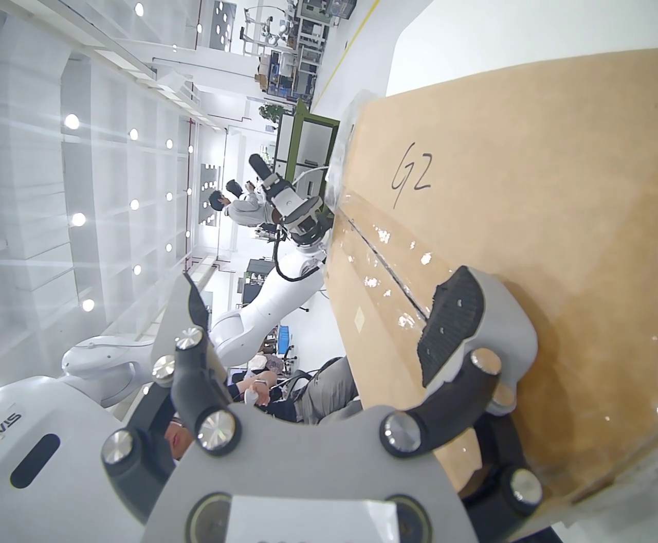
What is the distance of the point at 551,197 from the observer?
0.076 m

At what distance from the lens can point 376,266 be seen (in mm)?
202

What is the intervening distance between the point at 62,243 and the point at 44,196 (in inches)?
30.52

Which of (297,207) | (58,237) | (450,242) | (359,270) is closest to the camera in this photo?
(450,242)

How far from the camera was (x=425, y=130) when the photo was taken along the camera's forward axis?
0.488ft

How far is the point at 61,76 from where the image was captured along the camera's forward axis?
10.713 ft

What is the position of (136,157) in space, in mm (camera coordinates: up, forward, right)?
(2237, 5012, -3717)

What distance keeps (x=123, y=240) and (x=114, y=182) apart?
116.5cm

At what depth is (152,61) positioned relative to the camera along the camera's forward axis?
494.5 cm

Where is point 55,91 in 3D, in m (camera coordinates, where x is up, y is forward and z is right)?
(2.526, 3.241, -3.763)

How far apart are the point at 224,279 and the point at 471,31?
6582 millimetres

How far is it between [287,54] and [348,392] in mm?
7185

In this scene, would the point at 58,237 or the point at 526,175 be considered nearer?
the point at 526,175

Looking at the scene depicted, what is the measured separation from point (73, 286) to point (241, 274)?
3159mm

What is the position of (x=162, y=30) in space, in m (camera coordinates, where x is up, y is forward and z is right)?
(4.841, 4.709, -3.141)

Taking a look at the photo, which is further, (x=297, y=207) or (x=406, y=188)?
(x=297, y=207)

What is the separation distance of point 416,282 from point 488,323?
85 millimetres

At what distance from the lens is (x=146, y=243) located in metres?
5.664

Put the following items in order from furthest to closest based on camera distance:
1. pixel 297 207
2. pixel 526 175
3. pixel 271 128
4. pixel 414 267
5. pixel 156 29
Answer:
pixel 271 128 → pixel 156 29 → pixel 297 207 → pixel 414 267 → pixel 526 175

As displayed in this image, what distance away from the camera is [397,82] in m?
0.530

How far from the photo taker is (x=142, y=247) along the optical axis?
217.35 inches

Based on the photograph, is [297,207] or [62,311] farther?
[62,311]

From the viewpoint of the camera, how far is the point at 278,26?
526.2 cm
